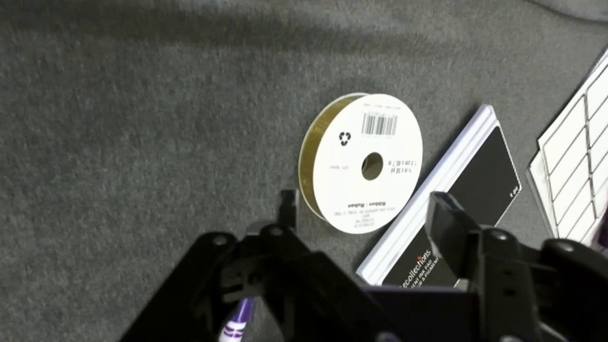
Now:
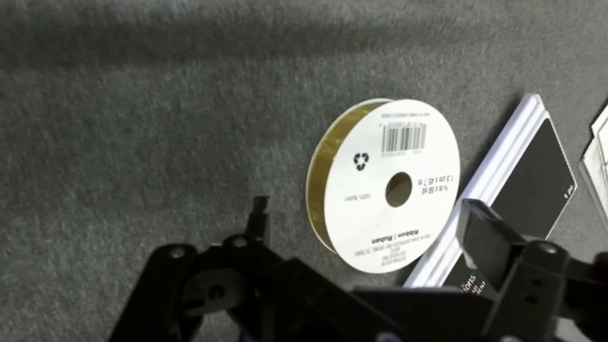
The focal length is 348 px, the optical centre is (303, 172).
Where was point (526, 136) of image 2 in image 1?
[479, 139]
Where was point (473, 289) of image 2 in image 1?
[428, 263]
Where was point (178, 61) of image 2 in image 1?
[214, 44]
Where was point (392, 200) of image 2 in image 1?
[367, 174]
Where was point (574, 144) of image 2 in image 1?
[523, 153]
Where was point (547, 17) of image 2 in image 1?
[504, 44]
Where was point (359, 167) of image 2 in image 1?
[342, 143]
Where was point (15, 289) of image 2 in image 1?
[76, 203]
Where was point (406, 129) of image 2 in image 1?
[382, 118]
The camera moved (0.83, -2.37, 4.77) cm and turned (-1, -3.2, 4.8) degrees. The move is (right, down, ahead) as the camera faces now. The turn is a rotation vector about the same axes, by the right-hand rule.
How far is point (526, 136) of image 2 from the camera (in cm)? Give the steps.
In image 1: (479, 139)
Lens distortion: small
With the camera's turn undone = (479, 139) rotated by (1, 3.2, -4.8) degrees = (501, 116)
Disparity in x = 501 − 526 = -25 px
Pixels from centre = 501 − 303 = 198 px
Depth = (focal length × move right − pixels from centre × move ahead) / disparity = (348 × 0.83 − 198 × 4.77) / (-25) = (288.84 − 944.46) / (-25) = -655.62 / (-25) = 26.2 cm
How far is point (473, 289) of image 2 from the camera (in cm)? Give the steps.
In image 1: (428, 263)
Lens distortion: small
With the camera's turn undone = (428, 263) rotated by (1, 3.2, -4.8) degrees = (457, 247)
Disparity in y = 247 − 289 = -42 px
Pixels from centre = 247 − 172 = 75 px
Depth = (focal length × move down − pixels from centre × move ahead) / disparity = (348 × (-2.37) − 75 × 4.77) / (-42) = (-824.76 − 357.75) / (-42) = -1182.51 / (-42) = 28.2 cm
